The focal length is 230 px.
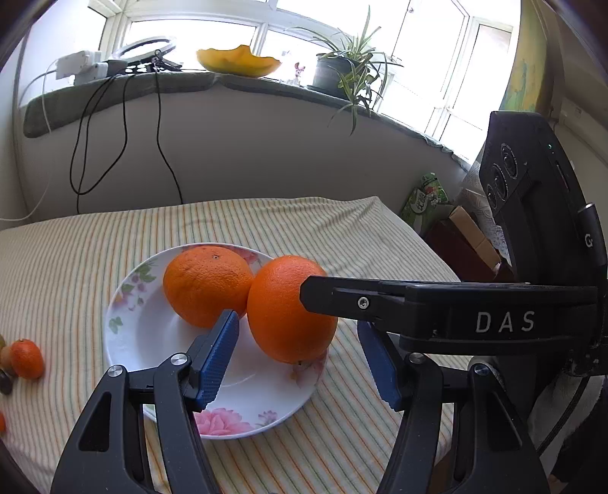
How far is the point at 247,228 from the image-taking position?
30.6 centimetres

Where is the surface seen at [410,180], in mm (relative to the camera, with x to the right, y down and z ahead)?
(399, -255, 740)

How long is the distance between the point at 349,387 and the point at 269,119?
1.522 feet

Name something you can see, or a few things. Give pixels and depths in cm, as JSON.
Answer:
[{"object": "yellow bowl", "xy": [238, 61], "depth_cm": 30.7}, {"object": "white floral plate", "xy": [125, 334], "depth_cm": 13.1}, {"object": "plant", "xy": [342, 72], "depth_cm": 38.5}]

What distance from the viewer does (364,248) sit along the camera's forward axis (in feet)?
1.133

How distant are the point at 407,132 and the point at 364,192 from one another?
0.236m

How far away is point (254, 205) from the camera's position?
0.352 metres

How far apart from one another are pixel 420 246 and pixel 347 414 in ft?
1.065

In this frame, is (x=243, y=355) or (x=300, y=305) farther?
(x=243, y=355)

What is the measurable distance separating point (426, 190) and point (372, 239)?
1.728 ft

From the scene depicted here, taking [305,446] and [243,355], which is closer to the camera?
[305,446]

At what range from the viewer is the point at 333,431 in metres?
0.140

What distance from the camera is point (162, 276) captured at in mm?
186

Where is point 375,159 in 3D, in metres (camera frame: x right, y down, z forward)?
(0.216, -0.263, 0.605)

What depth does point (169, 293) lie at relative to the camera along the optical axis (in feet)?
0.489

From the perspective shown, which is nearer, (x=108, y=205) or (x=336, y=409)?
(x=336, y=409)

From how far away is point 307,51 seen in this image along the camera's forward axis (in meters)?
0.904

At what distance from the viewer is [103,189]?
0.322 meters
